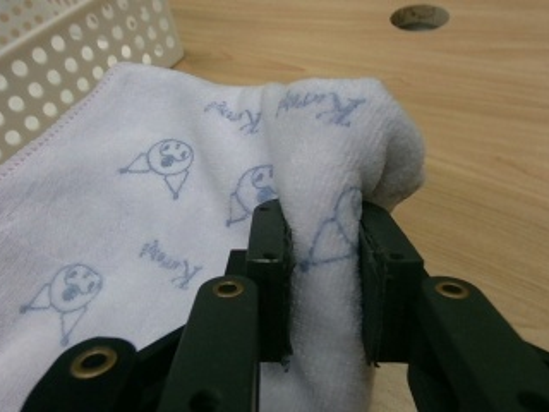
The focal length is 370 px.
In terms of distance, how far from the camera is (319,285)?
8.3 centimetres

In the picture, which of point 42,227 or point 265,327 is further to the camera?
point 42,227

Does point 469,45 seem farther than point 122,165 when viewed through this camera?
Yes

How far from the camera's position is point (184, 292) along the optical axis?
0.10 metres

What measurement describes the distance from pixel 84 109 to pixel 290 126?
10.5 centimetres

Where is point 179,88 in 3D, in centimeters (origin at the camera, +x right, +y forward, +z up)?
(-3.9, 15.3, 4.8)

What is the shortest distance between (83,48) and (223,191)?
0.21 meters

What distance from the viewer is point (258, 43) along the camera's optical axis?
338mm

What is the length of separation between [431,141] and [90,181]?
7.48 inches

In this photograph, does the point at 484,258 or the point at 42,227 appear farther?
the point at 484,258

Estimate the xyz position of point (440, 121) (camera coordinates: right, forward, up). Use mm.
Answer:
(107, 236, 55)

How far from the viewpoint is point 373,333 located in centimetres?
7.6

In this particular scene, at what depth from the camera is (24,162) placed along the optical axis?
0.14 meters

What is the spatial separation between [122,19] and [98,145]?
0.586 feet

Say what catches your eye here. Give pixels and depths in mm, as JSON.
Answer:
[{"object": "perforated basket", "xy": [14, 78], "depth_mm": 226}, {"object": "towel", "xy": [134, 215], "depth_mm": 120}]

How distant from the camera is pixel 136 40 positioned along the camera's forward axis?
0.29m

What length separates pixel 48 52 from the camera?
0.779 feet

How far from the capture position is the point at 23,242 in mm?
115
